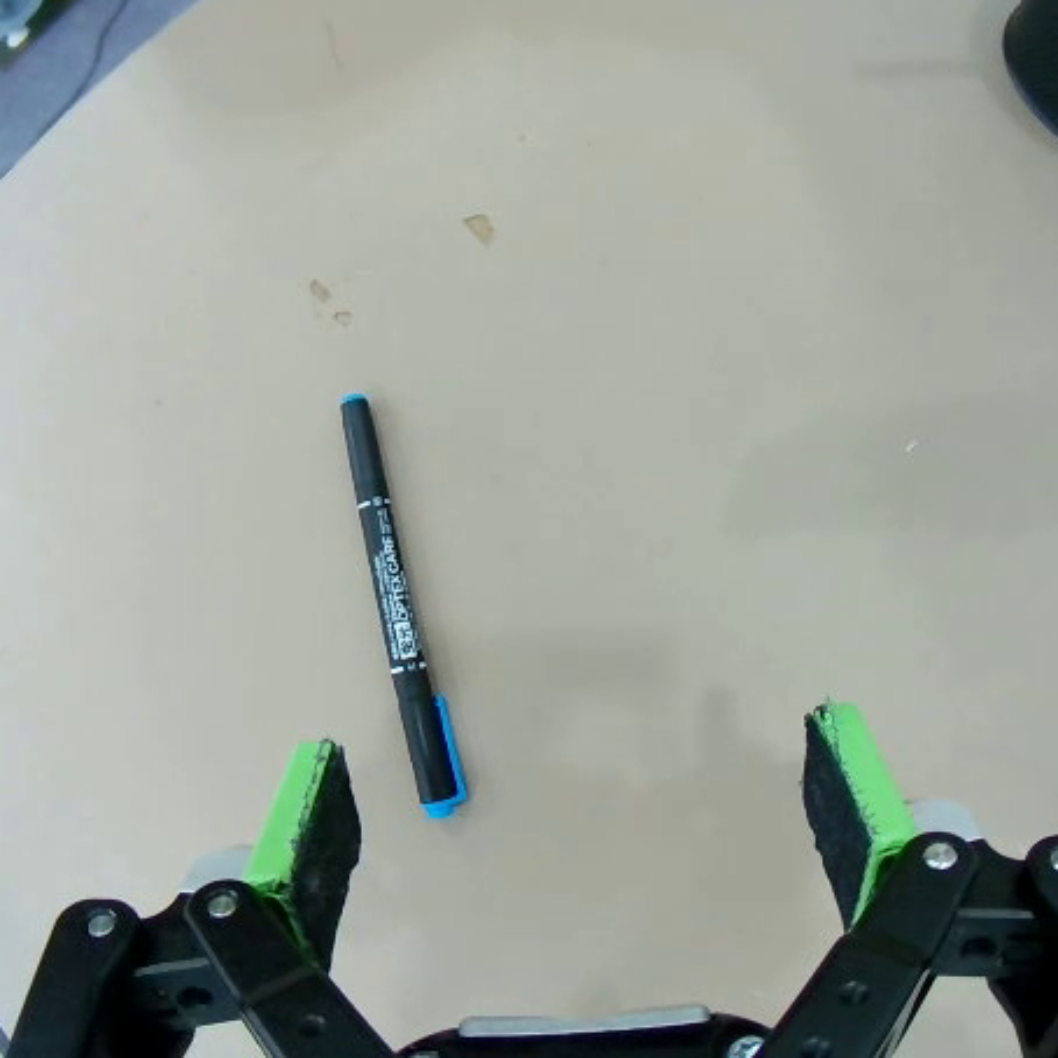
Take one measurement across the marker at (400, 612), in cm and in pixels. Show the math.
True span: about 13.2 cm
Endpoints: (349, 394), (448, 814)
Apparent span = sqrt((448 - 349)^2 + (814 - 394)^2) = 432 px
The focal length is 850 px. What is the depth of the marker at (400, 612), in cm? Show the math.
Distance from the camera = focal length * true span / apparent span = 850 * 13.2 / 432 = 26.0 cm
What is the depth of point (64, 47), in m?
1.447
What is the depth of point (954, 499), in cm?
23.3
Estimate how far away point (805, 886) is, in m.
0.229
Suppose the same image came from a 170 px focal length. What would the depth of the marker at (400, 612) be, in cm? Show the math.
Distance from the camera = focal length * true span / apparent span = 170 * 13.2 / 432 = 5.2 cm
